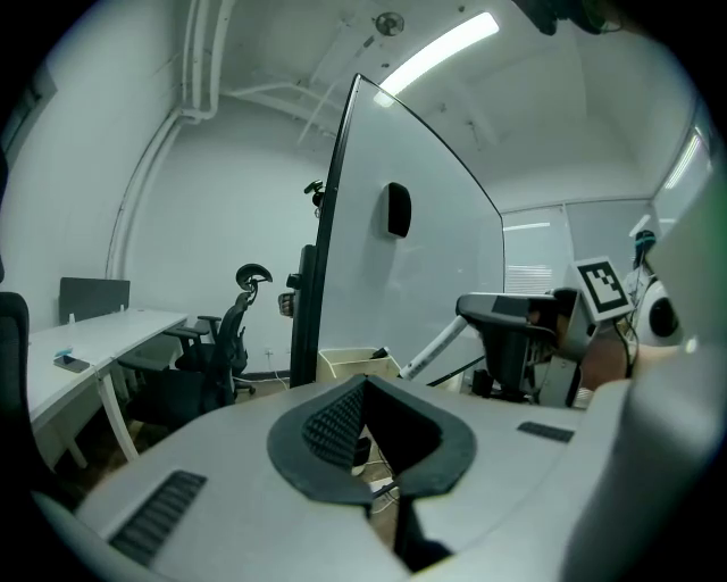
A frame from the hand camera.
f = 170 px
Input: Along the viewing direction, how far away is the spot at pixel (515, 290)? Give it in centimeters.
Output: 172.1 centimeters
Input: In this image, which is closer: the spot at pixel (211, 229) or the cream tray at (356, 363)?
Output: the cream tray at (356, 363)
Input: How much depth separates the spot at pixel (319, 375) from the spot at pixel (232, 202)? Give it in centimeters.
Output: 117.9 centimeters
